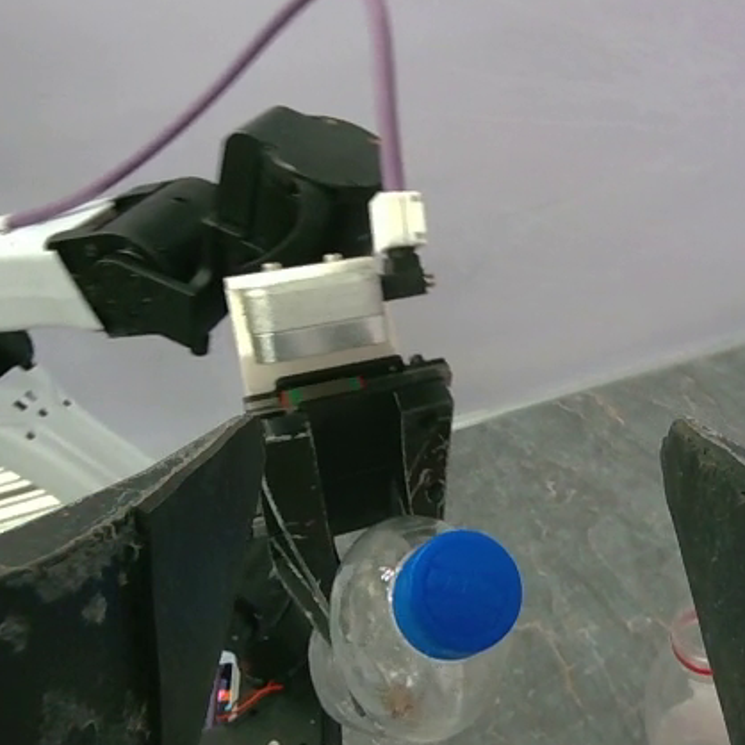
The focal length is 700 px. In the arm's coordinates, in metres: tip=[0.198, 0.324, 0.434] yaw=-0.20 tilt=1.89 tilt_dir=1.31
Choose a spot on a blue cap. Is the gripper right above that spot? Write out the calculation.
Blue cap: at (457, 601)
Where the gripper would land: (496, 578)
Gap right in the image ≈ -0.010 m
Gap up in the image ≈ -0.004 m
Image right, in the arm's axes = (cos(yaw), sin(yaw)) = (cos(-0.20), sin(-0.20)) = (0.980, -0.199)
Image up, in the arm's axes = (-sin(yaw), cos(yaw)) = (0.199, 0.980)
Move = gap right * image right + gap up * image up = -0.010 * (0.980, -0.199) + (-0.004) * (0.199, 0.980) = (-0.011, -0.002) m
Target = tip + move = (0.198, 0.324) + (-0.011, -0.002) = (0.187, 0.322) m
Distance to move = sqrt((-0.011)^2 + (-0.002)^2) = 0.011 m
Lined up (within 0.02 m)? 0.011 < 0.02, so yes
